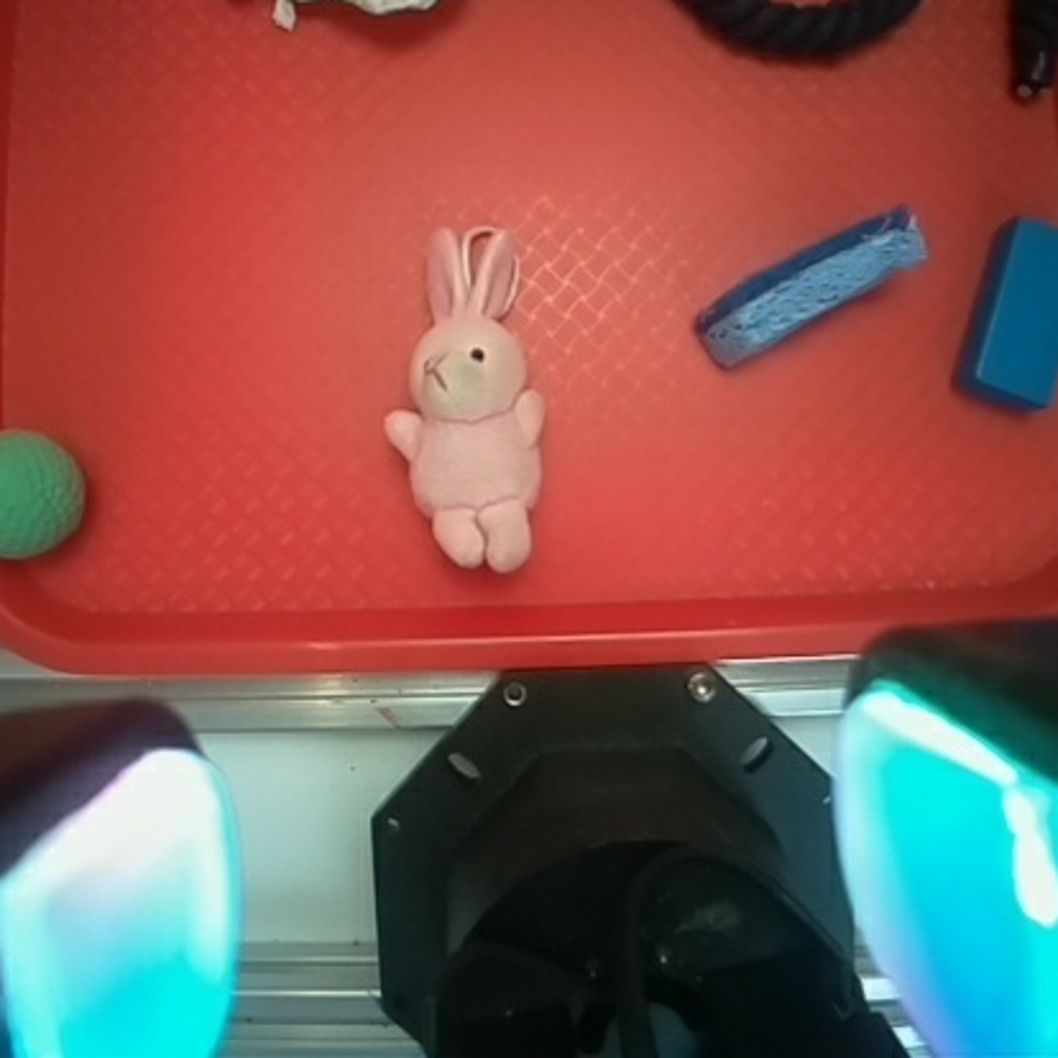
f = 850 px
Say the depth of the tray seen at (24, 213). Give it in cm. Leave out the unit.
28.2

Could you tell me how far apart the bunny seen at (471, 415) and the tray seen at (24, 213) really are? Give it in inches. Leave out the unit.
6.9

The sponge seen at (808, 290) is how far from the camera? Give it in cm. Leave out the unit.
26.2

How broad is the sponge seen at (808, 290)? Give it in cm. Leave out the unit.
2.1

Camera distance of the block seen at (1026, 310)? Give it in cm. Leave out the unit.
27.6

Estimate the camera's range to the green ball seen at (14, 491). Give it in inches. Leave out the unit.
9.9

